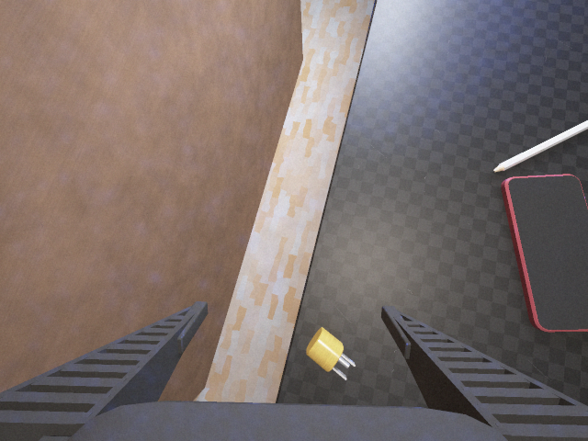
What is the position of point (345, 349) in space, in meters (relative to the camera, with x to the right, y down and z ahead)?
(0.048, 0.119, 0.223)

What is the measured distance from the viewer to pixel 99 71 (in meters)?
0.285

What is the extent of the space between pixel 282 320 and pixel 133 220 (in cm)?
74.6

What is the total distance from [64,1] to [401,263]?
41.8 cm

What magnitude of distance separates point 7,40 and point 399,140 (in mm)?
369

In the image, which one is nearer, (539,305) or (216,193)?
(539,305)

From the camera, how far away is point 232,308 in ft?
3.295

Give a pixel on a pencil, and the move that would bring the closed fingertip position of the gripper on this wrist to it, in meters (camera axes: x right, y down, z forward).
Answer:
(542, 147), offset (0.247, -0.120, 0.112)

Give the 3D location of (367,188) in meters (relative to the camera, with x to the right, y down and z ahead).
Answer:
(0.076, -0.033, 0.252)

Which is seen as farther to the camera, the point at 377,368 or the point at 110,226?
the point at 110,226

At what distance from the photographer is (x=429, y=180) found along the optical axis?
249 mm

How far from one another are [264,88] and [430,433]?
0.906 metres

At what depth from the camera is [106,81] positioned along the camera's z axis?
295mm

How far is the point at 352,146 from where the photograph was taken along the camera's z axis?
0.862 ft

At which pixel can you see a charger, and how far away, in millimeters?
[327,352], 199 millimeters

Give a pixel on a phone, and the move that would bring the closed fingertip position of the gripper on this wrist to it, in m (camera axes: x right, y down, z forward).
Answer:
(550, 248), offset (0.234, -0.022, 0.092)

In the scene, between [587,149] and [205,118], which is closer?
[587,149]

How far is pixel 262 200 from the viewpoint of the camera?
1089 millimetres

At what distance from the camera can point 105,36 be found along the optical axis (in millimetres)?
282

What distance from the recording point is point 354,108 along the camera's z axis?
0.272 meters
